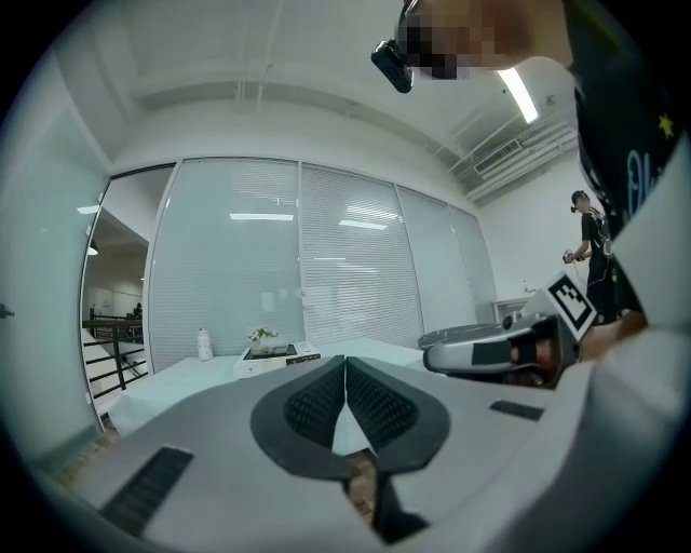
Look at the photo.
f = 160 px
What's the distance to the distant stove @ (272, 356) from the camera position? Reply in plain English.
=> Its depth is about 0.58 m.
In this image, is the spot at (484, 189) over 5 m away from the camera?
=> No
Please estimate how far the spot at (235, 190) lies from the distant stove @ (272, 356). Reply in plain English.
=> About 1.26 m.
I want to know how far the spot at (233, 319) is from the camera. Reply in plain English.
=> Roughly 0.91 m.
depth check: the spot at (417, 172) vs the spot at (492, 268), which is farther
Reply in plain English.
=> The spot at (492, 268) is deeper.
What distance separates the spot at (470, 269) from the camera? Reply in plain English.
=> I'd estimate 2.06 m.
